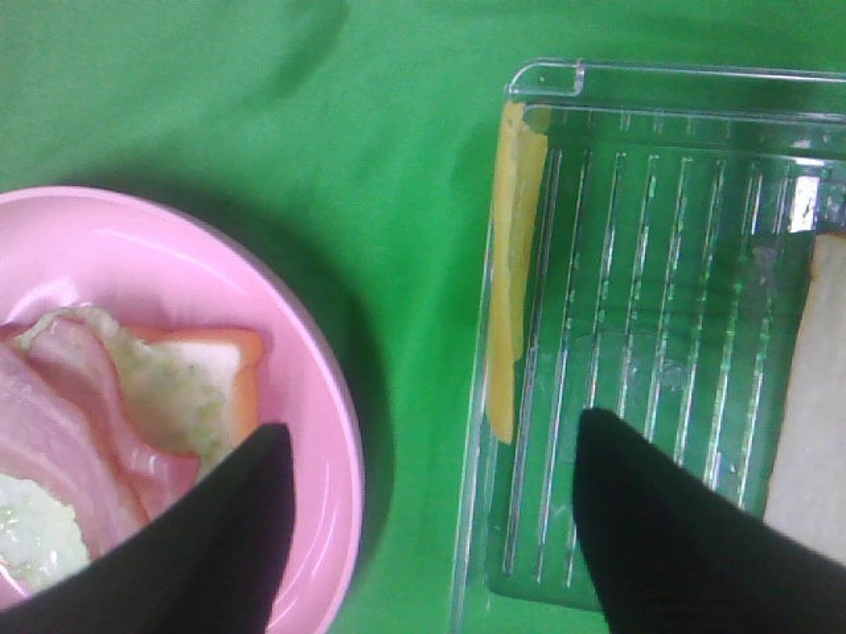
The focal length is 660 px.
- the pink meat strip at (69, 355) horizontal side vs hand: left
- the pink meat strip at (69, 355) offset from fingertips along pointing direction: 11.1 centimetres
